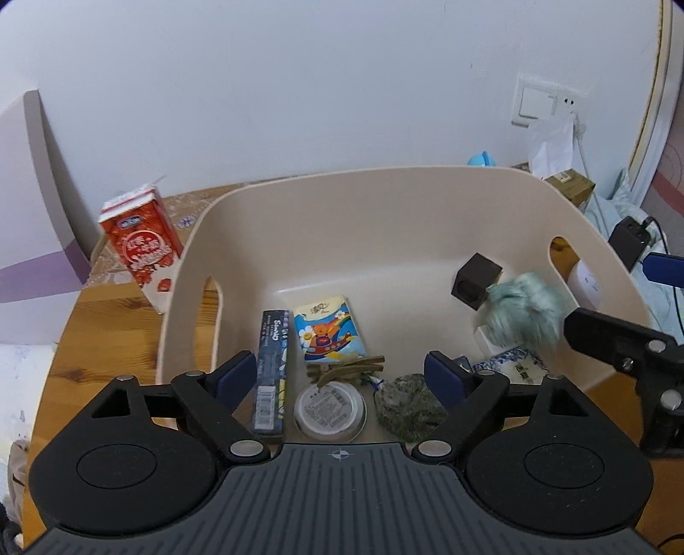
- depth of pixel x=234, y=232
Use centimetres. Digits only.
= 24.4
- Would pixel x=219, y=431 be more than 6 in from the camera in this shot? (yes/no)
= no
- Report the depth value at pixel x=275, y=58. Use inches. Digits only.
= 13.2
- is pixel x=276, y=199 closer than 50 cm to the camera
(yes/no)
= yes
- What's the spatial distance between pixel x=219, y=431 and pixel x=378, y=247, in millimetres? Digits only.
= 243
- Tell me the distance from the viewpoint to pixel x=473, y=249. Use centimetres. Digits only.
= 30.1
